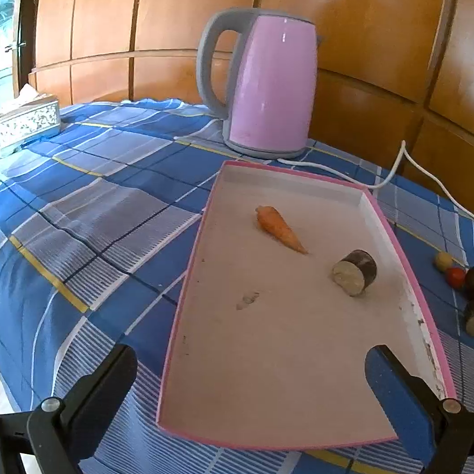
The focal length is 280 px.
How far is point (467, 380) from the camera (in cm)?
18.0
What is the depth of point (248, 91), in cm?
35.1
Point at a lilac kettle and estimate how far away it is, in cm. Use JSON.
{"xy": [271, 83], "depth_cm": 33.8}
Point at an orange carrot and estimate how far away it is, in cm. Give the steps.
Location: (279, 228)
Opposite edges: (256, 208), (302, 254)
Size in the image = √((302 - 256)² + (254 - 208)²) = 65 px
True size ≈ 6.5 cm
Distance from the camera = focal length · true size / size in the image = 280 · 6.5 / 65 = 28.0 cm
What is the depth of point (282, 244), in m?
0.263
